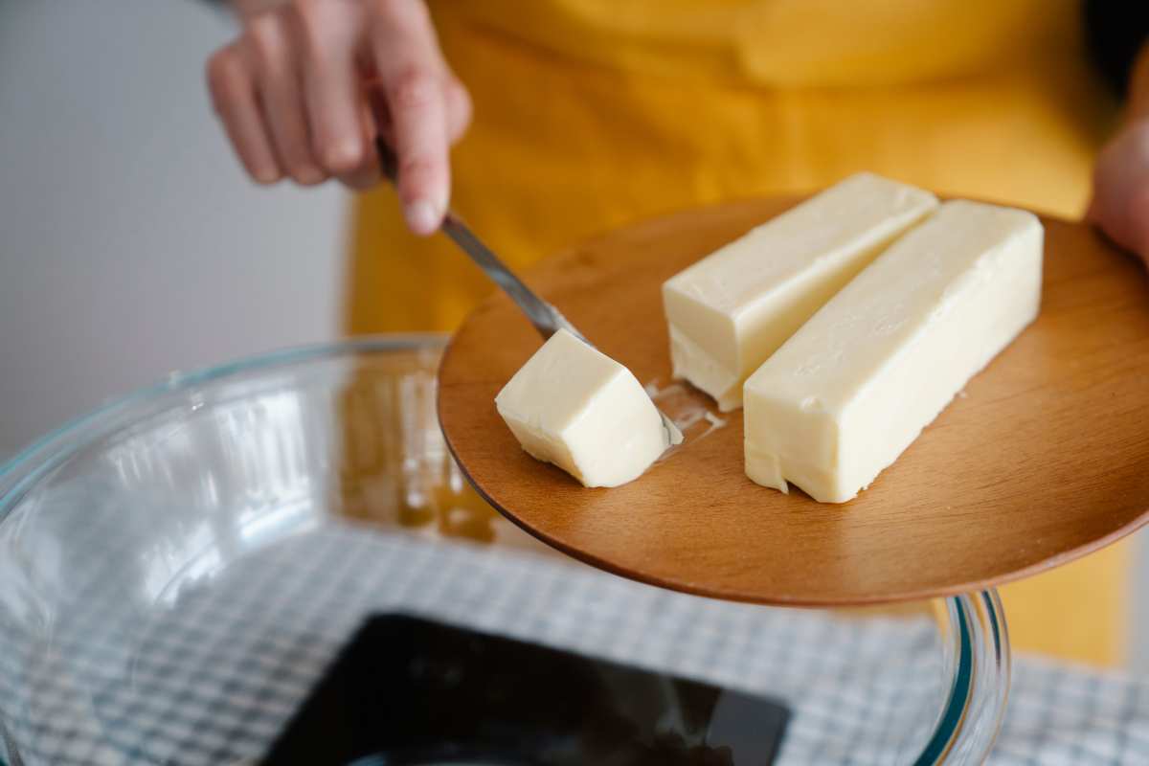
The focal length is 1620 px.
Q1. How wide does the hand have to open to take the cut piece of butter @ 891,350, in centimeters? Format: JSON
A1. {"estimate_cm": 3.8}

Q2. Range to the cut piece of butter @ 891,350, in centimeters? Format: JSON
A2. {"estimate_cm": 39.3}

